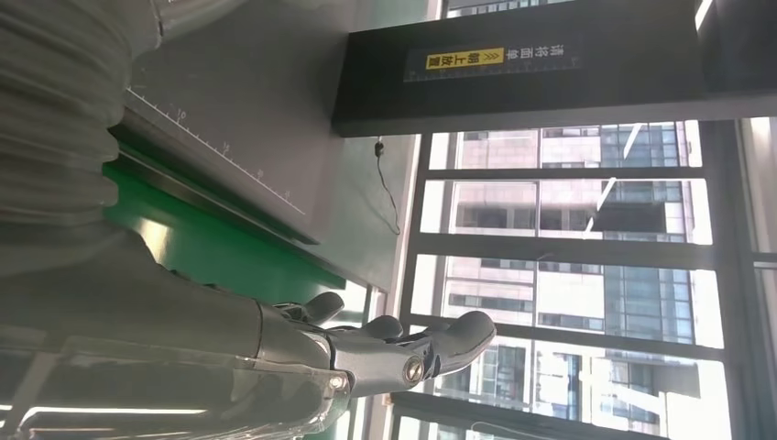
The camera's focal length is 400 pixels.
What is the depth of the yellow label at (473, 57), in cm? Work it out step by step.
Real span: about 9.2 cm
Edges: (425, 62), (504, 55)
Apparent span = sqrt((504 - 425)^2 + (62 - 55)^2) = 79 px
Depth = focal length * real span / apparent span = 400 * 9.2 / 79 = 46.6 cm
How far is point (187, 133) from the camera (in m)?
0.29
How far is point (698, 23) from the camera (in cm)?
38.6
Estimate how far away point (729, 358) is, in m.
2.29
